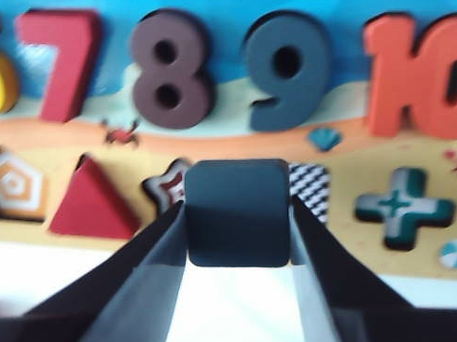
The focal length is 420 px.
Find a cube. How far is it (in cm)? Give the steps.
Location: (238, 212)
Endpoints: (237, 160), (237, 266)
Size in the image = 266 - 160 = 106 px
True size: about 3.2 cm
Distance from the camera = focal length * true size / size in the image = 420 * 3.2 / 106 = 12.7 cm
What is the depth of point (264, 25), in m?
0.130
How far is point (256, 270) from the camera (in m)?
0.174
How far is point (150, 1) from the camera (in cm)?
13.9
